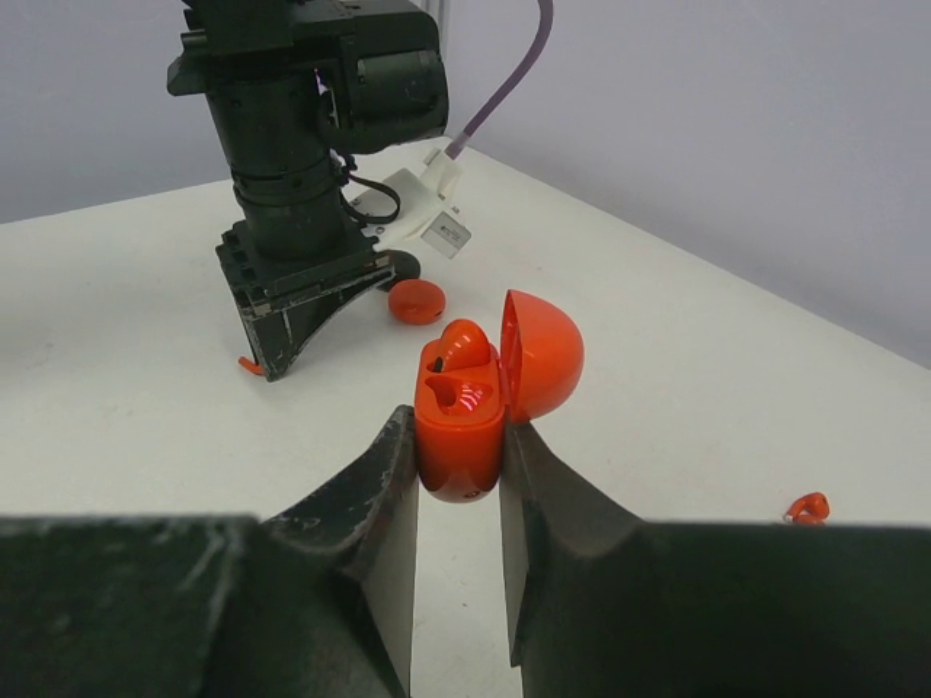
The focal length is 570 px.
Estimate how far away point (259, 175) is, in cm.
30.0
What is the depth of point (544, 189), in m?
0.73
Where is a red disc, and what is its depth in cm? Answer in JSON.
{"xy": [415, 301], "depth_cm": 47.1}
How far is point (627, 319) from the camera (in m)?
0.52
